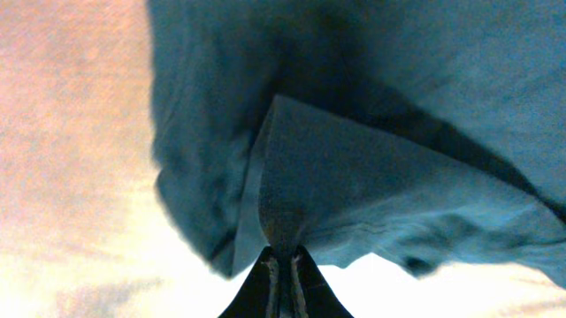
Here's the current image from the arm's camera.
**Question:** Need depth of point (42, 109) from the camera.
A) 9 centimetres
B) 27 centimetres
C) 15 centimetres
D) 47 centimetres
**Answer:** C

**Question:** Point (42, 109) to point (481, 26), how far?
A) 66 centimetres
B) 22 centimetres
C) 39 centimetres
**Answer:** B

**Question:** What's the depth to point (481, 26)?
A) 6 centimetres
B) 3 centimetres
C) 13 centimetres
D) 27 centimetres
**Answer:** C

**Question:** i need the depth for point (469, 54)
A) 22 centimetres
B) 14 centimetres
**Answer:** B

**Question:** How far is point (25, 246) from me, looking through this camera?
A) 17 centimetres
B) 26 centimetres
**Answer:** A

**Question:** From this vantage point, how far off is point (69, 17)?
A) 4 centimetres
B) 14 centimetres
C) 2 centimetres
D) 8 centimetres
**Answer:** B

